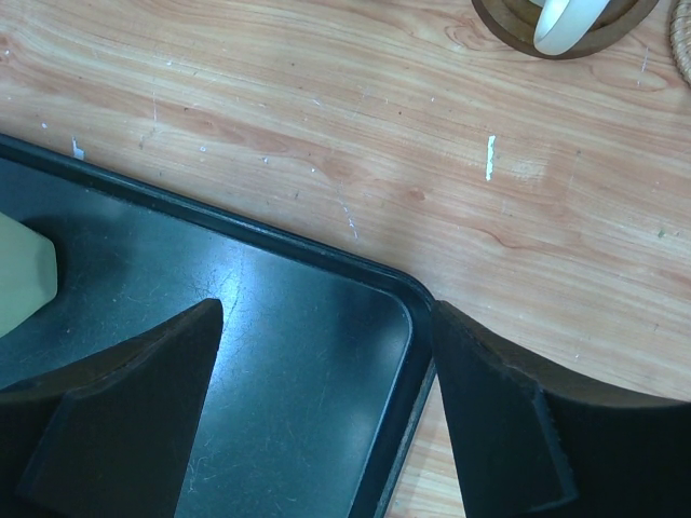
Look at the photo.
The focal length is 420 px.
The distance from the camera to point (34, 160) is 25 centimeters.
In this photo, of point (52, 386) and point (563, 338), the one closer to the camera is point (52, 386).
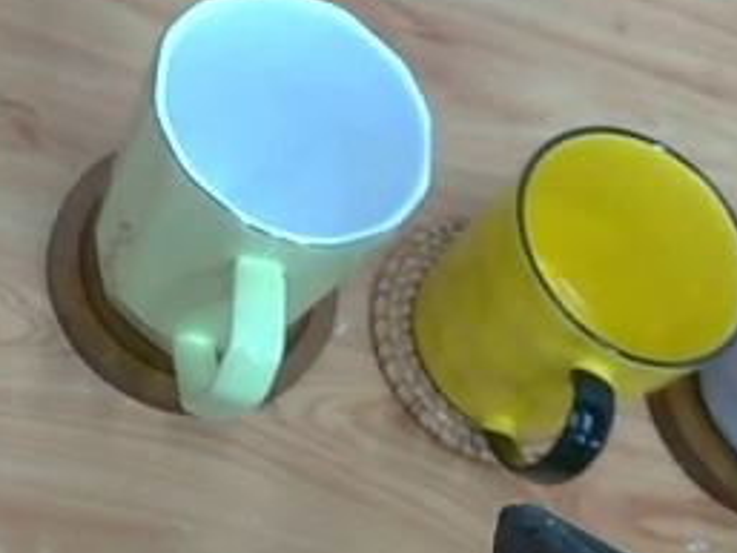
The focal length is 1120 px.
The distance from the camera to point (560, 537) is 13 centimeters.
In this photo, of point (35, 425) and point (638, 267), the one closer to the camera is point (35, 425).
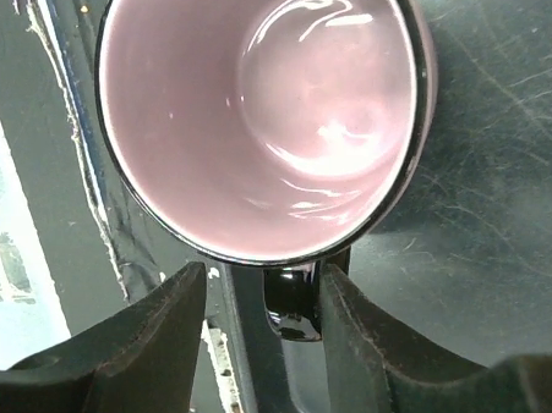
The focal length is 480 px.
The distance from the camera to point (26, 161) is 26 centimeters.
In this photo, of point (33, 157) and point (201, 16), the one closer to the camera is point (201, 16).
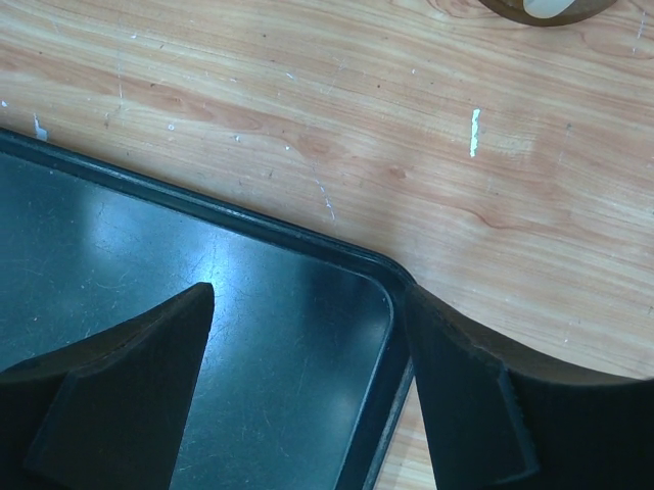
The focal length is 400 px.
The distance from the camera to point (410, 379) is 20 centimeters.
